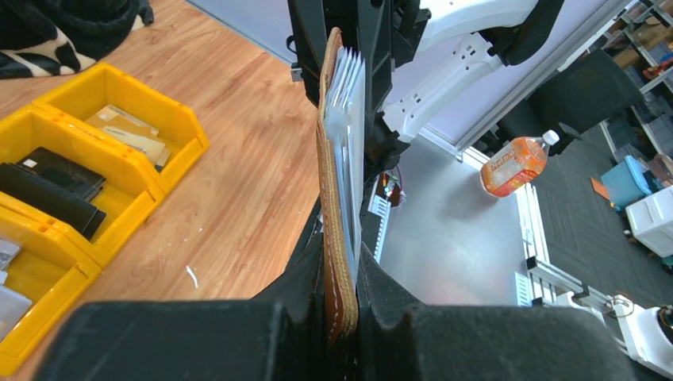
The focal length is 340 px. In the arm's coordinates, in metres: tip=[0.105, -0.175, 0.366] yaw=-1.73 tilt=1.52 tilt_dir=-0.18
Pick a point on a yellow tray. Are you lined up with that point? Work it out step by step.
Yellow tray: at (52, 270)
Going straight down, the gripper lands at: (216, 368)
Offset right in the picture ≈ -0.206 m
Offset up in the picture ≈ 0.082 m
Picture right, in the arm's axes = (cos(yaw), sin(yaw)) = (cos(-1.73), sin(-1.73)) = (-0.159, -0.987)
Picture up, in the arm's axes = (-sin(yaw), cos(yaw)) = (0.987, -0.159)
Move = offset right × picture right + offset up × picture up = -0.206 × (-0.159, -0.987) + 0.082 × (0.987, -0.159) = (0.114, 0.190) m
Goal = tip + move = (0.105, -0.175) + (0.114, 0.190) = (0.219, 0.015) m
Length of the move = √(0.114² + 0.190²) = 0.222 m
Lined up (within 0.02 m)? 0.222 ≥ 0.02, so no
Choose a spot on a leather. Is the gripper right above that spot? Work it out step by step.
Leather: at (344, 317)
Going straight down, the gripper lands at: (216, 368)
Offset right in the picture ≈ -0.018 m (as if seen from straight overhead; perspective puts the point's pixel right of the landing spot)
Offset up in the picture ≈ -0.048 m (as if seen from straight overhead; perspective puts the point's pixel above the landing spot)
Picture right, in the arm's axes = (cos(yaw), sin(yaw)) = (cos(-1.73), sin(-1.73)) = (-0.159, -0.987)
Picture up, in the arm's axes = (-sin(yaw), cos(yaw)) = (0.987, -0.159)
Move = offset right × picture right + offset up × picture up = -0.018 × (-0.159, -0.987) + (-0.048) × (0.987, -0.159) = (-0.045, 0.025) m
Goal = tip + move = (0.105, -0.175) + (-0.045, 0.025) = (0.060, -0.150) m
Length of the move = √((-0.045)² + 0.025²) = 0.051 m
Lined up (within 0.02 m)? 0.051 ≥ 0.02, so no
